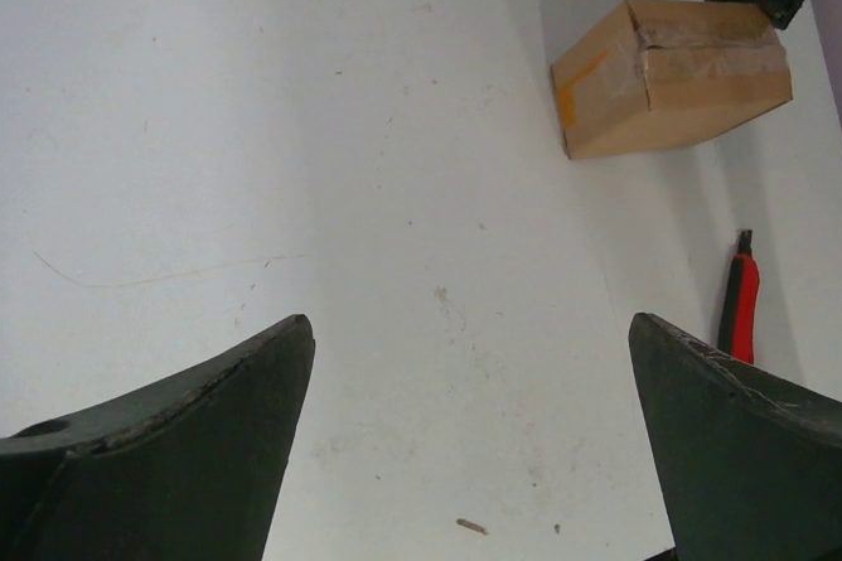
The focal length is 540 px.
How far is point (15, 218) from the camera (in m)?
0.344
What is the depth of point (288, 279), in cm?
40.6
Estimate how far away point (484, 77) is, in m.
0.505
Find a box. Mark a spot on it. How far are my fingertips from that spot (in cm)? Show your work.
Where the fingertips would meet: at (470, 324), depth: about 14.9 cm
Box: at (673, 72), depth: about 43.6 cm
Ahead = object depth - fingertip depth = 43.6 - 14.9 = 28.7 cm
Right of the fingertips: about 16.0 cm
Down from the fingertips: about -16.9 cm
Total distance = sqrt(ahead^2 + right^2 + down^2) = sqrt(28.7^2 + 16.0^2 + (-16.9)^2) = 36.9 cm
